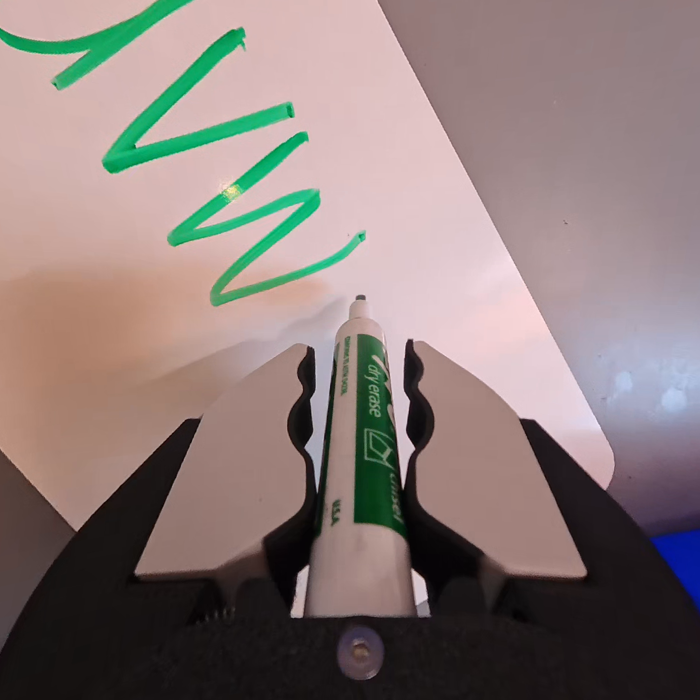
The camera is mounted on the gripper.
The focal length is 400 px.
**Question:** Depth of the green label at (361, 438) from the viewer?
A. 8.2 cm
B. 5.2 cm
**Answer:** A.

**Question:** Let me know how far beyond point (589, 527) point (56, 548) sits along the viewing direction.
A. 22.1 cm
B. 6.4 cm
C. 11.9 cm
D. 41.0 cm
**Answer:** C.

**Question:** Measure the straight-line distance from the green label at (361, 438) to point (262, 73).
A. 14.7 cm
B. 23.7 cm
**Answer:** A.

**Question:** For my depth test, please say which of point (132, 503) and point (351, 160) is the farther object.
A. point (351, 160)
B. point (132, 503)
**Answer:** A.

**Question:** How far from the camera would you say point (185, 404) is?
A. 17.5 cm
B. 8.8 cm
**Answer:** A.

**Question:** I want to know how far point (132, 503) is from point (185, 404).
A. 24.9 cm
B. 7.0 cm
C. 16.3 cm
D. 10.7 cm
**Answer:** D.

